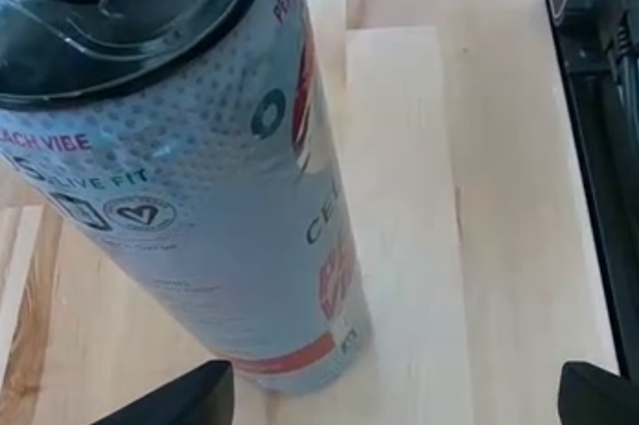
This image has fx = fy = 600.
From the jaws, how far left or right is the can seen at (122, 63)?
40 millimeters left

